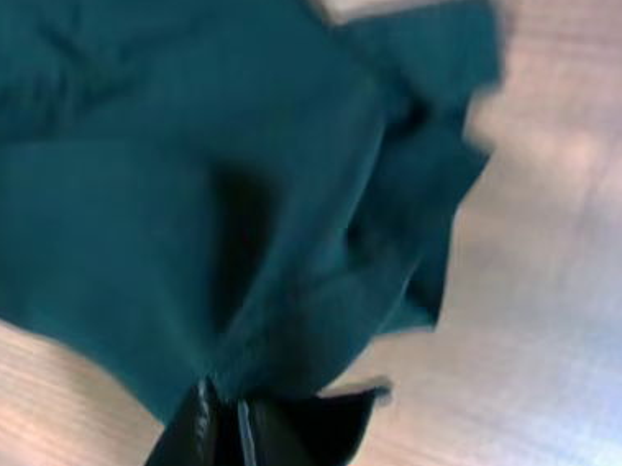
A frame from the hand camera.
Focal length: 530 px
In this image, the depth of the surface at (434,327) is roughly 36.3 centimeters.
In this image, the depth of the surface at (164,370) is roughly 39.0 centimeters.
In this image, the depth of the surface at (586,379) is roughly 34.5 centimeters.
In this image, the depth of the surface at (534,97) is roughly 33.5 centimeters.
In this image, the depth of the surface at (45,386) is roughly 44.7 centimeters.
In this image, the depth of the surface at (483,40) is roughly 33.4 centimeters.
